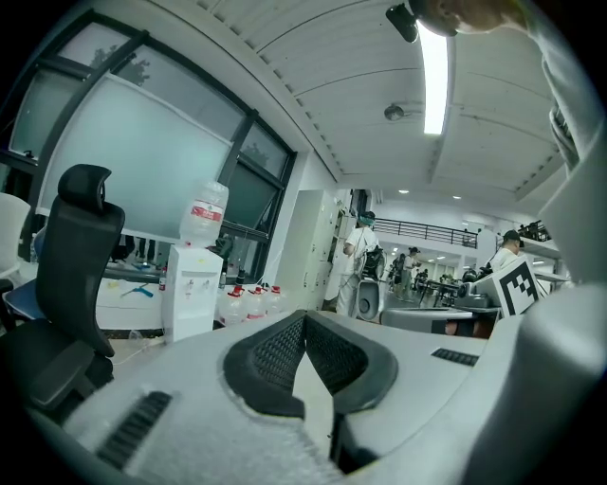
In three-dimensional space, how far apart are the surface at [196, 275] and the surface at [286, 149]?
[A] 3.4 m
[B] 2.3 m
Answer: B
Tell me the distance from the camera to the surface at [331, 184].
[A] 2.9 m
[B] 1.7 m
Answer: A
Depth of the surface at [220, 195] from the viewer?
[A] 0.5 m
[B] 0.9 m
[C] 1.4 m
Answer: B
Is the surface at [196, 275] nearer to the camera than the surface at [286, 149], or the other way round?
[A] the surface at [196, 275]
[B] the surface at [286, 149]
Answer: A
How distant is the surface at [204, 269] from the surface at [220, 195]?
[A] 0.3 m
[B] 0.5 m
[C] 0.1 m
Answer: B
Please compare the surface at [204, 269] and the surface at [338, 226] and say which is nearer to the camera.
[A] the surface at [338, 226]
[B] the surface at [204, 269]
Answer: B
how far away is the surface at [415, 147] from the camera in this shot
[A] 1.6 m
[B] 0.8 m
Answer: A
